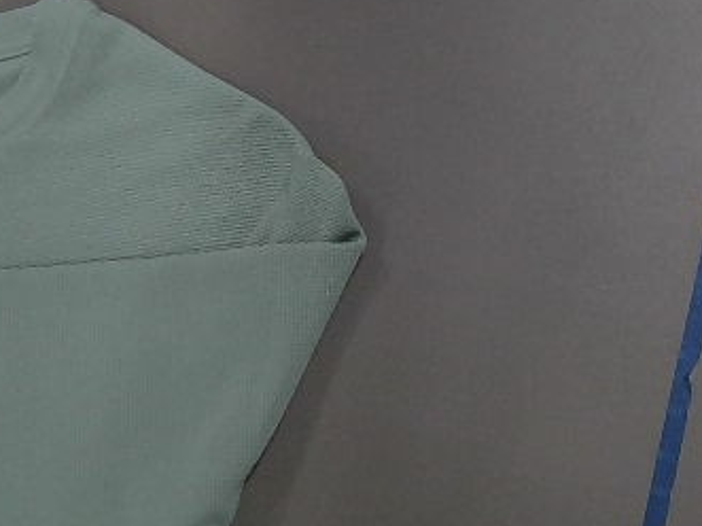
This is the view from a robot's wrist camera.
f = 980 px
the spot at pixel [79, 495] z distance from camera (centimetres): 47.1
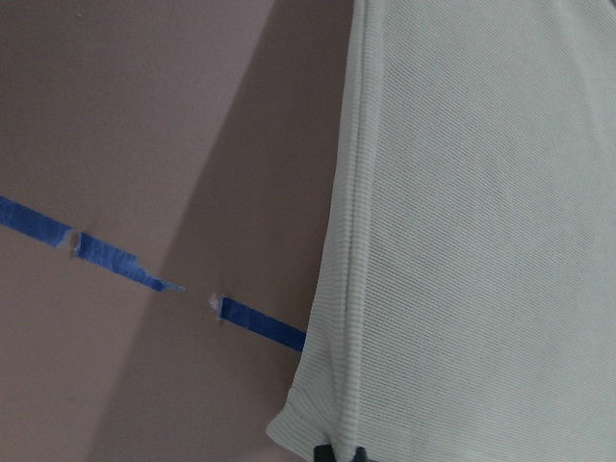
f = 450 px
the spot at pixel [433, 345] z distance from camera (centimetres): 26.0
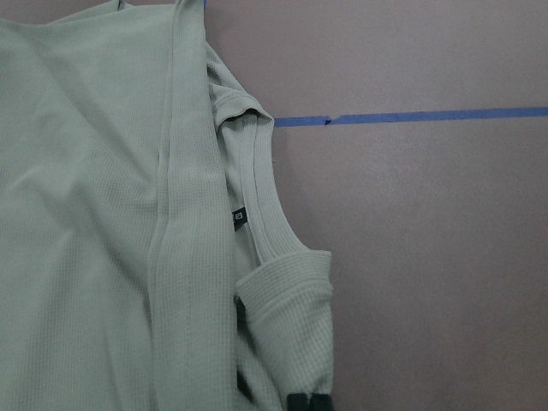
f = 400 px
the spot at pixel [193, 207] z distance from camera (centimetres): 26.1
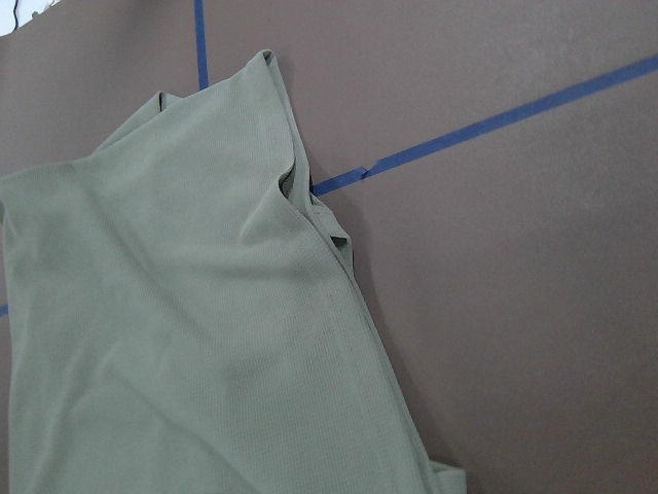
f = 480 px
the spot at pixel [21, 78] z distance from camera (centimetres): 58.3
